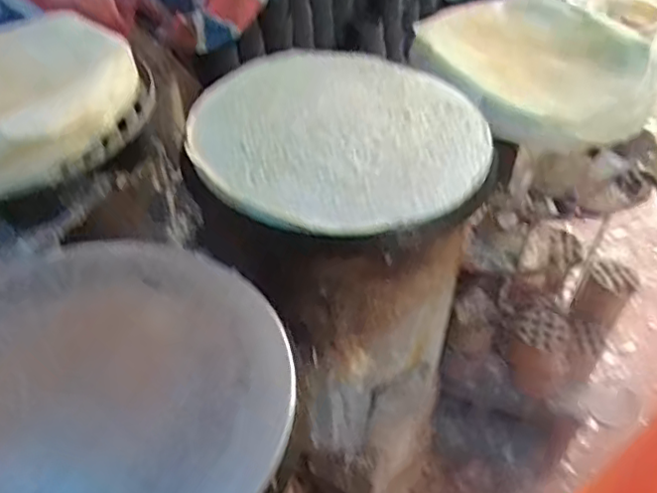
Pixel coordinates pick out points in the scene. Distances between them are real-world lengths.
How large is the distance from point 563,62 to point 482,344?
0.578 meters

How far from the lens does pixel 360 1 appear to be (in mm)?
2045

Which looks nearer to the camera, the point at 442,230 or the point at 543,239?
the point at 442,230

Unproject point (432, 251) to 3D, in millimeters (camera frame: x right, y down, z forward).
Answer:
(121, 6, 761)

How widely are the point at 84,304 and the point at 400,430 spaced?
0.556 m

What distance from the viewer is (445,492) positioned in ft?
4.371

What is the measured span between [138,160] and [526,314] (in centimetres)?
73.5

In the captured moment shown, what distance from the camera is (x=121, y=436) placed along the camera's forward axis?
74.5cm

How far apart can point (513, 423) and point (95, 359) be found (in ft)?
3.164

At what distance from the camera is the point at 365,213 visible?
0.701 metres

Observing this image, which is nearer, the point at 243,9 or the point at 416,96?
the point at 416,96

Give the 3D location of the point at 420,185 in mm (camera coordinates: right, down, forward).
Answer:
(104, -69, 736)

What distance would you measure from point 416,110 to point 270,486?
1.661 ft

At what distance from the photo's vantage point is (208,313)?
742mm

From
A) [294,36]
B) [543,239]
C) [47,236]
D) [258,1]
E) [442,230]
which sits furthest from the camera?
[294,36]

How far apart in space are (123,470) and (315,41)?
1.598 m

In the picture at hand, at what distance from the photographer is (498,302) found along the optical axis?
121.3 centimetres

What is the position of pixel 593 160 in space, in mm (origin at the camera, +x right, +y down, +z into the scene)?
(424, -137, 1040)

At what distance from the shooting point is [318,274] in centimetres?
77.3

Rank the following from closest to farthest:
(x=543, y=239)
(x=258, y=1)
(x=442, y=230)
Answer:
(x=442, y=230) < (x=543, y=239) < (x=258, y=1)

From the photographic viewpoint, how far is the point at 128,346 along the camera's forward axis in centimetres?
72.5

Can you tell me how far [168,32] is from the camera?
66.00 inches

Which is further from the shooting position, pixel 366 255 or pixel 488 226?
pixel 488 226
